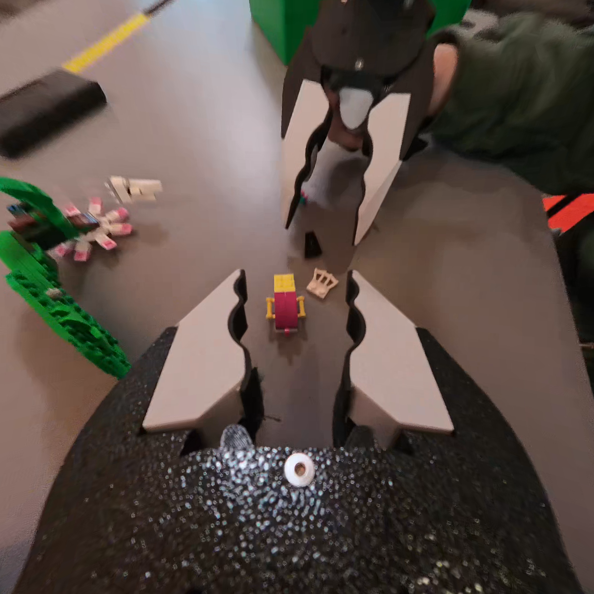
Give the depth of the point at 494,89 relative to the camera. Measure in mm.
roughly 225 mm
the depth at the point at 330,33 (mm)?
roughly 166 mm
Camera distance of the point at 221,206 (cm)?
roughly 23.8 cm
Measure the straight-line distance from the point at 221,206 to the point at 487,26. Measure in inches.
roughly 24.9 in
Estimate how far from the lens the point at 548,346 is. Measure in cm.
roughly 19.1 cm
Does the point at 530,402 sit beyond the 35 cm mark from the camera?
no
